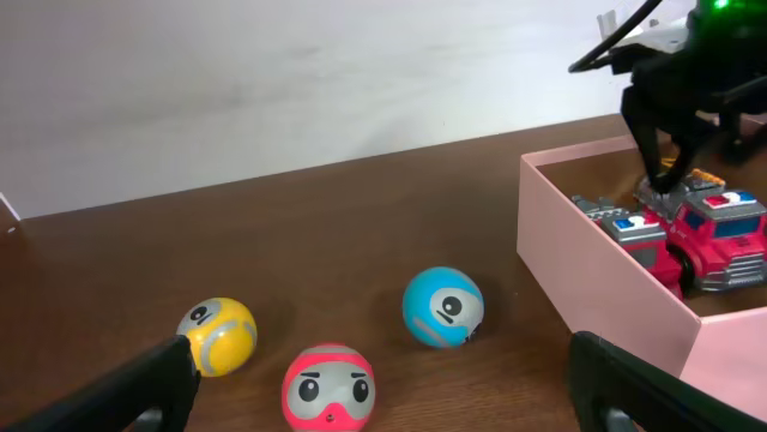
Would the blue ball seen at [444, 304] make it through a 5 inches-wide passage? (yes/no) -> Yes
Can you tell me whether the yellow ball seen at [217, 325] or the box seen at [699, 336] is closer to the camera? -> Of the yellow ball seen at [217, 325] and the box seen at [699, 336], the camera is closer to the box.
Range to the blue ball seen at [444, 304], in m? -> In this image, the depth of the blue ball seen at [444, 304] is roughly 0.263 meters.
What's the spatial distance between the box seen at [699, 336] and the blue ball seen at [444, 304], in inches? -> Taking depth into account, the box seen at [699, 336] and the blue ball seen at [444, 304] are 5.4 inches apart.
